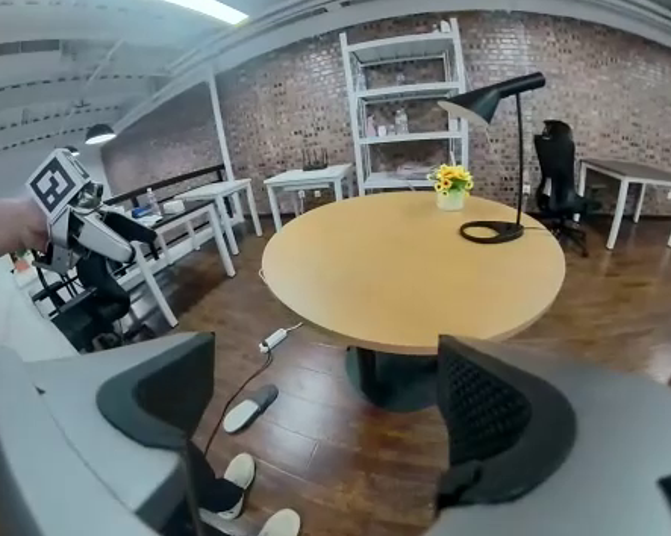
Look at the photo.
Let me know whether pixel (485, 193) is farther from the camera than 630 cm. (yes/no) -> no
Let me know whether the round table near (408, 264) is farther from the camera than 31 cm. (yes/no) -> yes
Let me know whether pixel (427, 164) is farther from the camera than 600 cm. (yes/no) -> no
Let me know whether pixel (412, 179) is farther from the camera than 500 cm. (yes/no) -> no
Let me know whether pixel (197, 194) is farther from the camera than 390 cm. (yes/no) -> no
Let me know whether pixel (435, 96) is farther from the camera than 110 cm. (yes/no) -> yes
